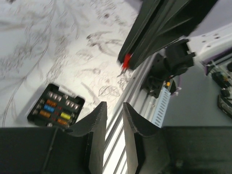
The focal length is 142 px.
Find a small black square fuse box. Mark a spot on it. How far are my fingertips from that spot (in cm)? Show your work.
Where the fingertips would meet: pixel (110, 104), depth ≈ 15.0 cm
Small black square fuse box: pixel (56, 109), depth ≈ 29.0 cm
Ahead = object depth − fingertip depth = 29.0 − 15.0 = 14.0 cm
Right of the fingertips ≈ -11.6 cm
Down from the fingertips ≈ 2.8 cm
Distance = √(ahead² + right² + down²) = √(14.0² + (-11.6)² + 2.8²) = 18.4 cm
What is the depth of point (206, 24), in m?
0.374
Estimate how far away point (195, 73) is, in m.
0.646
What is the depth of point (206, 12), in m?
0.131
